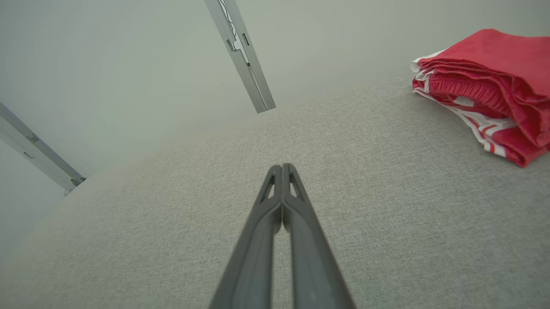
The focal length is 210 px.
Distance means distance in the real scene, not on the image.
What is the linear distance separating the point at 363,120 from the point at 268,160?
14.3 cm

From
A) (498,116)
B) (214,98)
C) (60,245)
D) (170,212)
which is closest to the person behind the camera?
(498,116)

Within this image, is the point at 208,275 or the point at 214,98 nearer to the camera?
the point at 208,275

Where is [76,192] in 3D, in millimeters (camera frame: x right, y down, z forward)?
(-488, 96, 500)

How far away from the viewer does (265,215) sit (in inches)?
2.91

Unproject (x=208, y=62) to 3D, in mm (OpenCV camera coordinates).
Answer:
(-220, -299, 687)

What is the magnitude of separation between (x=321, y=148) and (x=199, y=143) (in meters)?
0.267

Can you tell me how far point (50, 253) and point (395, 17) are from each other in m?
0.937

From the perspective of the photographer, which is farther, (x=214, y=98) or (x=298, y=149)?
(x=214, y=98)

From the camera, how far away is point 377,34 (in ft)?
2.025

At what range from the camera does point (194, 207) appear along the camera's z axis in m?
0.271

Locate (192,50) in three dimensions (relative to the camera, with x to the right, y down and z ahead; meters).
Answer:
(-0.265, -0.329, 0.668)

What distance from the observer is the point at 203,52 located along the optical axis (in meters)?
0.670

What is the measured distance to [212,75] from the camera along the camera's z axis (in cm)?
71.3

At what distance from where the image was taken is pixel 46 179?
33.95 inches

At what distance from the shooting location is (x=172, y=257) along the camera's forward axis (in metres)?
0.226

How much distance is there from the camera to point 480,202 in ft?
0.536

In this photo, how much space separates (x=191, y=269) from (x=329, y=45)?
2.197 feet

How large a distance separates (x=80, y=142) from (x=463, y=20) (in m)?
1.483

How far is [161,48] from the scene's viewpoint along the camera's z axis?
0.667 m

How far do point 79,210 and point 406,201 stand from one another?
0.548 meters

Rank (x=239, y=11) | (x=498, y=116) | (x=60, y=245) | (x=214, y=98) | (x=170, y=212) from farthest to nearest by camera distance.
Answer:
(x=214, y=98) > (x=239, y=11) > (x=60, y=245) > (x=170, y=212) > (x=498, y=116)
